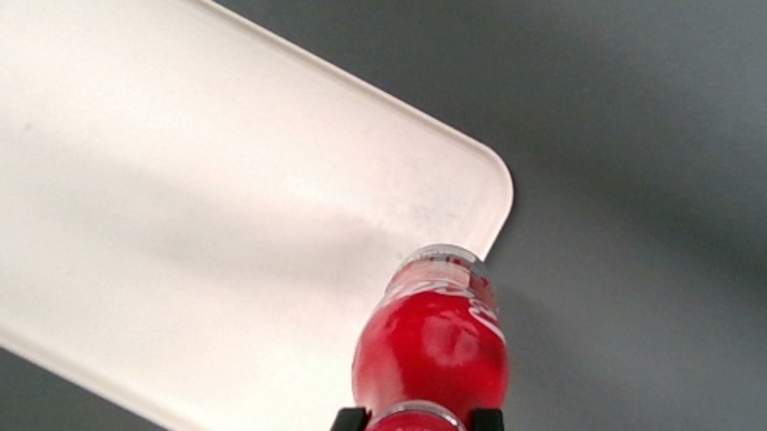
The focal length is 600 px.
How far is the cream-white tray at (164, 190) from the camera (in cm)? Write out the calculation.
Real size ~ 27.3 cm
Edges: (78, 382), (266, 29)
Size in the image = sqrt((266 - 78)**2 + (382 - 29)**2) = 400 px
Depth = focal length * real size / size in the image = 600 * 27.3 / 400 = 41.0 cm
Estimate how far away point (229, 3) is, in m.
0.39
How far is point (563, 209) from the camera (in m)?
0.41
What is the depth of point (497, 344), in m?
0.18
